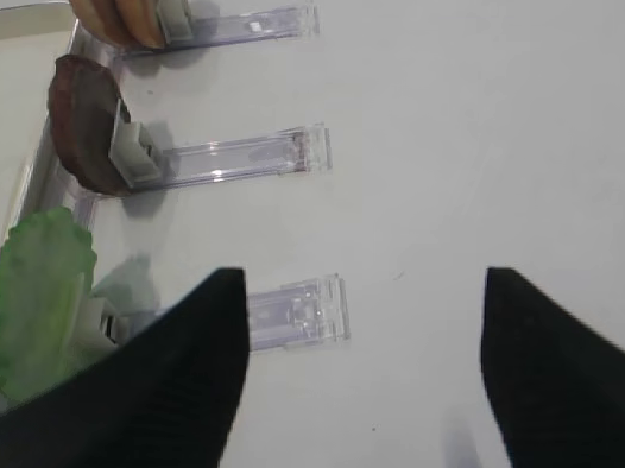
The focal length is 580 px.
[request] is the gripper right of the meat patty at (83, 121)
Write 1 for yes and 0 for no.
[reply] 1
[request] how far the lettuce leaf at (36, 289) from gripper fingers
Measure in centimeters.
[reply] 22.3 cm
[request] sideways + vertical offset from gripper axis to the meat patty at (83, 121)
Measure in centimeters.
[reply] 16.7 cm left and 2.5 cm down
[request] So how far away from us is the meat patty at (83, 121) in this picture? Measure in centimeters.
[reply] 34.9 cm
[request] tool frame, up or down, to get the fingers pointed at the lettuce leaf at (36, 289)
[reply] down
